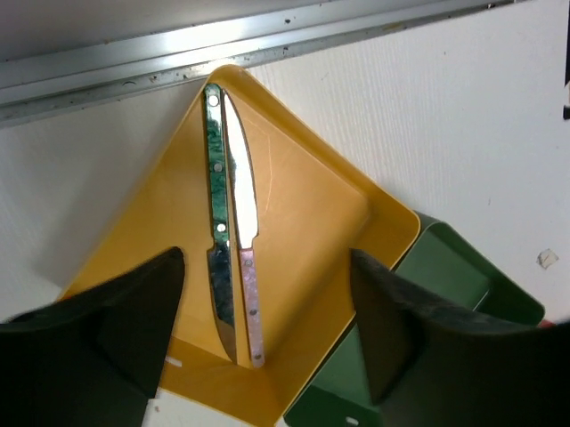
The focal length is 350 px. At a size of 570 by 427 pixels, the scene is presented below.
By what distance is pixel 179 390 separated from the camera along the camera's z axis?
0.786ft

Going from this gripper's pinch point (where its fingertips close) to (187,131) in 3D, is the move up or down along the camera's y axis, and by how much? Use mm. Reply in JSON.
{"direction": "up", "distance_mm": 77}

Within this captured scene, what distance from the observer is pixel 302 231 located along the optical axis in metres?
0.295

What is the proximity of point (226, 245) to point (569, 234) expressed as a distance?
389 millimetres

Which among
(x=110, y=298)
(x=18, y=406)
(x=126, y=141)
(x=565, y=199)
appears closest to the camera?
(x=18, y=406)

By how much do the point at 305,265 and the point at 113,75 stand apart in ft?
0.680

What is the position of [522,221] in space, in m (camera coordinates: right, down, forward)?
(0.259, 0.004, 0.367)

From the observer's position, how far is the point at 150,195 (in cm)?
25.3

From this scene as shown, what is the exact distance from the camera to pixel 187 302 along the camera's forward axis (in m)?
0.284

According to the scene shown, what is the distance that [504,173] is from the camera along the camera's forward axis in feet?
1.120

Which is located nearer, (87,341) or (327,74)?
(87,341)

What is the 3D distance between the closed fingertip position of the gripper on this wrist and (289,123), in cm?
13.1

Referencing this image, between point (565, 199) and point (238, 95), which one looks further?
point (565, 199)

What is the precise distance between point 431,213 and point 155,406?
30.7 centimetres

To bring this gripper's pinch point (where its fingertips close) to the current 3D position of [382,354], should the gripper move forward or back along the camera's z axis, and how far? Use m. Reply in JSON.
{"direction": "back", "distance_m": 0.049}

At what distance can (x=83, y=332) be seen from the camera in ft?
0.242

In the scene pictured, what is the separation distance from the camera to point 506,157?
33.7cm

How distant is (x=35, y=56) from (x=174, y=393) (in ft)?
0.786

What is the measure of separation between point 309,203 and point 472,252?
14.5cm

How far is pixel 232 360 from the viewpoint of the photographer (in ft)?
1.013

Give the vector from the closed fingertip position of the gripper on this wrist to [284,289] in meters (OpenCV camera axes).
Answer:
(0.011, 0.047, 0.156)

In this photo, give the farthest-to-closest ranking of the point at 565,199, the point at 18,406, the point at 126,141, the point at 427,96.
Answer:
the point at 565,199 → the point at 427,96 → the point at 126,141 → the point at 18,406

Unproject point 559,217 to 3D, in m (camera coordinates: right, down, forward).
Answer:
(0.310, 0.001, 0.381)

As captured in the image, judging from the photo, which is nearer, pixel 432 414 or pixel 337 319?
pixel 432 414

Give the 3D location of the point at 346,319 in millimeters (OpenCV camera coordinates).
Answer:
(52, 79, 266)

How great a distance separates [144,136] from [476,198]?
307mm

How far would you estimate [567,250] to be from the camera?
0.400m
